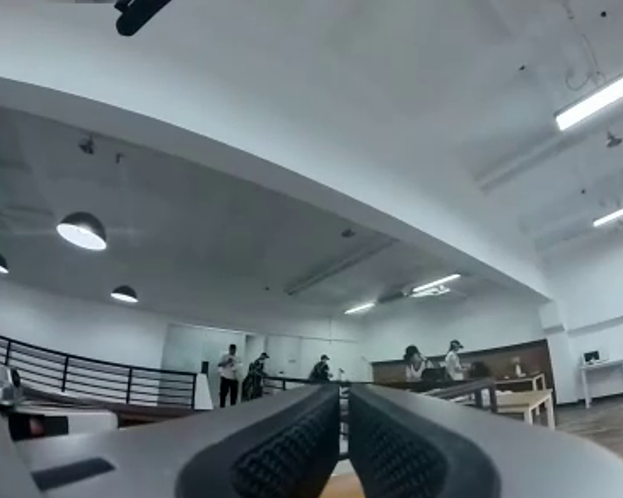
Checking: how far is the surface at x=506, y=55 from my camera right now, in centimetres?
about 168.4 centimetres
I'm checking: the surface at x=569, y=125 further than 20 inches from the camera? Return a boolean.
true
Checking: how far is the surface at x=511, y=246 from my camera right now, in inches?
about 119.0 inches
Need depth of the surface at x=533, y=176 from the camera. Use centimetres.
about 274.9 centimetres
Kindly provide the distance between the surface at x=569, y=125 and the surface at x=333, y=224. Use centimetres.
about 325.8 centimetres
